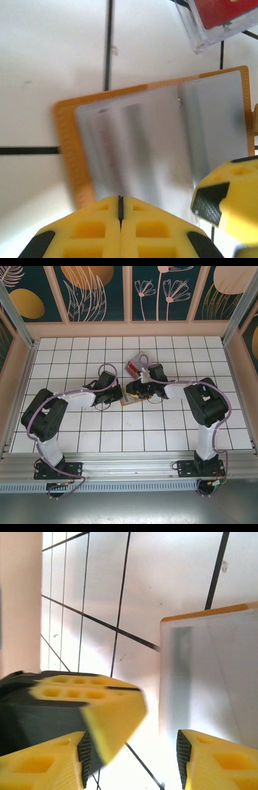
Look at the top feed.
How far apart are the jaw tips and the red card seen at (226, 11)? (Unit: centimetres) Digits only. 13.1
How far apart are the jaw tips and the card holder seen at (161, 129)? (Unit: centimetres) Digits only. 6.2
